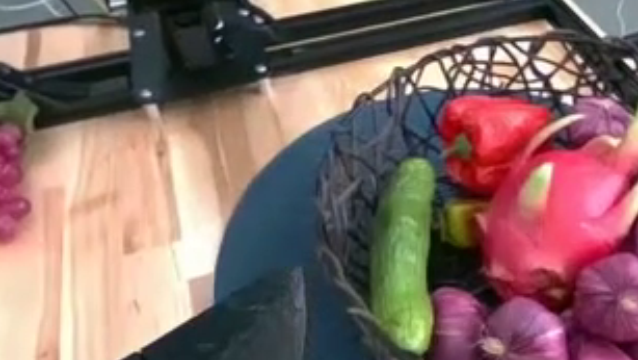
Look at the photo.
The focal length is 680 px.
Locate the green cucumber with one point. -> (404, 246)
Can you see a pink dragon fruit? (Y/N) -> Y
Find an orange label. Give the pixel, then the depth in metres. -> Not in view
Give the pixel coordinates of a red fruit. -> (487, 136)
